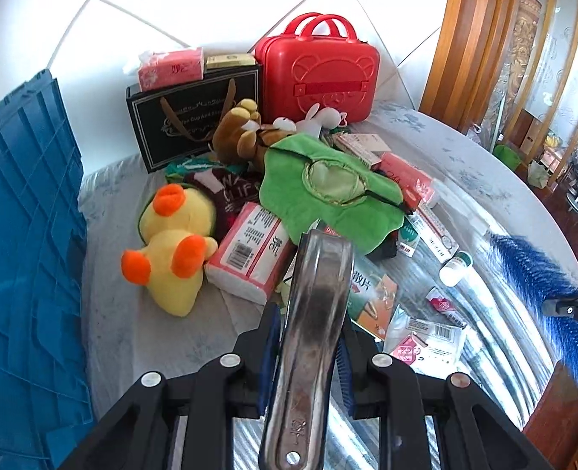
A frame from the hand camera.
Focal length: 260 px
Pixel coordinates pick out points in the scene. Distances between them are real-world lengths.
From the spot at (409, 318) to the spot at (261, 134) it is 352 mm.
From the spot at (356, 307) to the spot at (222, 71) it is 478 mm.
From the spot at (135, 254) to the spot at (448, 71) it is 1089 mm.
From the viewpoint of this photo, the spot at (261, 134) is 404 mm away.
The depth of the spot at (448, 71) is 700 mm.
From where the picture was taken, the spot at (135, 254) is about 268 mm away.
